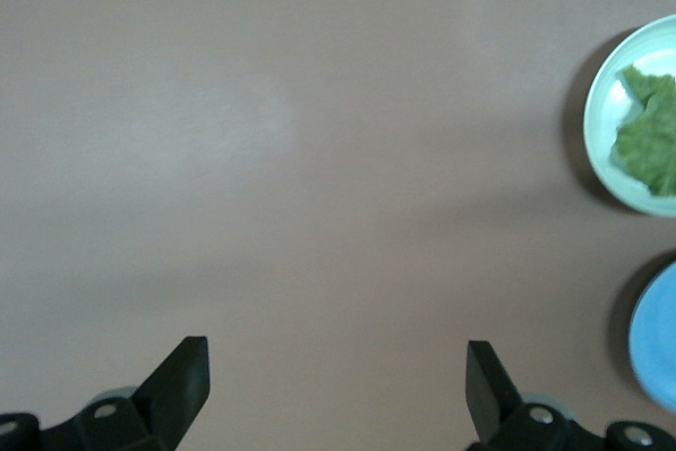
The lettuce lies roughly 430mm from the fingertips.
